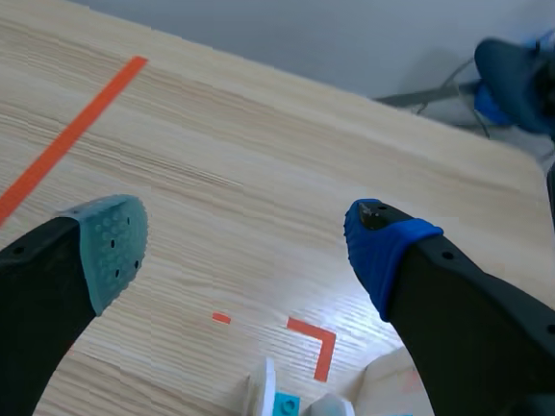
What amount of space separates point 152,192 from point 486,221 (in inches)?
14.16

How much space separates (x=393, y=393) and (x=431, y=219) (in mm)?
217

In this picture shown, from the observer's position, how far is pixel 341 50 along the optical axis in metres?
1.265

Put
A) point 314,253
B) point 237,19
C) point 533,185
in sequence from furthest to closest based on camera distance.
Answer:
point 237,19 → point 533,185 → point 314,253

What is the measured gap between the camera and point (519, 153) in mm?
488

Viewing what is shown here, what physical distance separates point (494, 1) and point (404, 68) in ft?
1.136

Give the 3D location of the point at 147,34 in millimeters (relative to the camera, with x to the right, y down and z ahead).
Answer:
(-175, -234, 498)

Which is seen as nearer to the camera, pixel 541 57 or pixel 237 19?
pixel 237 19

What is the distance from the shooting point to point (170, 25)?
1063 millimetres

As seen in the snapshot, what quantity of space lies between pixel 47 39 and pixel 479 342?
0.559 meters

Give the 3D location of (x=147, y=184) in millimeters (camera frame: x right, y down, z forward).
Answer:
(-129, -23, 374)

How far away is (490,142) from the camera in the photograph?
0.489 metres

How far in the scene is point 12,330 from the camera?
0.078 meters

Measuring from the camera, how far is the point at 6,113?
39.2 cm

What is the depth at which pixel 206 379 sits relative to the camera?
0.290 meters

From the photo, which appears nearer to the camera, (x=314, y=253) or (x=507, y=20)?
(x=314, y=253)

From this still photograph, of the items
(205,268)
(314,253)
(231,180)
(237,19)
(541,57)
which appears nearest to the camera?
(205,268)

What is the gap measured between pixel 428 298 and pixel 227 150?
0.344 meters

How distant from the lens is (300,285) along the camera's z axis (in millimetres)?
342

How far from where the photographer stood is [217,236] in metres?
0.356

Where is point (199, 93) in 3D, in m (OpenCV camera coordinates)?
(-0.094, -0.139, 0.453)

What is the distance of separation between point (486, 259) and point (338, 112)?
0.787ft

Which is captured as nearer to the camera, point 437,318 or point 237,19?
point 437,318
